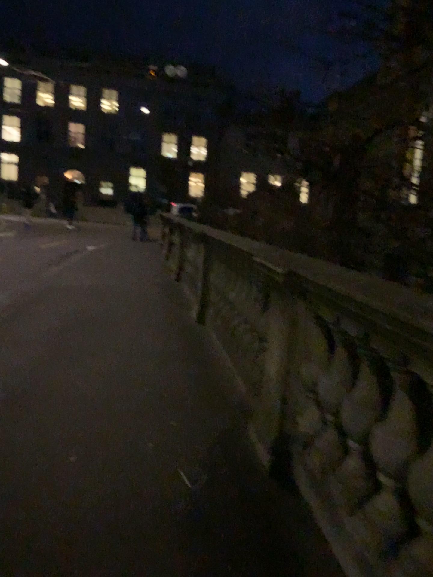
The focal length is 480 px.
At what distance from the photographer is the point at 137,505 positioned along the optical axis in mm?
2158

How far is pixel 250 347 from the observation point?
3840mm

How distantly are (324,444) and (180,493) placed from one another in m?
0.71

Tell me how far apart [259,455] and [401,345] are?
4.41ft

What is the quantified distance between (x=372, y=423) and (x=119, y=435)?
1.52m

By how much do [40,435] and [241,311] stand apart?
6.77 ft

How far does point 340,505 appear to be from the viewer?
6.44 ft

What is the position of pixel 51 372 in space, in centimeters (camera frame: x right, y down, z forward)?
(-128, 70, 378)

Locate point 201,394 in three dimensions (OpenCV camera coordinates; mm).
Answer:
(-107, 806, 3473)

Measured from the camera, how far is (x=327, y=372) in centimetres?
234

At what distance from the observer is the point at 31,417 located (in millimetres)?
2973

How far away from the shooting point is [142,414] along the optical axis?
121 inches

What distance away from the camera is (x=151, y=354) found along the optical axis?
14.3ft

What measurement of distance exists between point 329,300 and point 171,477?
1163 mm

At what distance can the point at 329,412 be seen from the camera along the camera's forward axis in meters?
2.26

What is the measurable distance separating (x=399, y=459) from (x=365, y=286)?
2.13 ft

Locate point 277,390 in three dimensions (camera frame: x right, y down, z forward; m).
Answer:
(0.39, 0.67, 3.02)

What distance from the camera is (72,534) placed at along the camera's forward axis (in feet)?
6.36
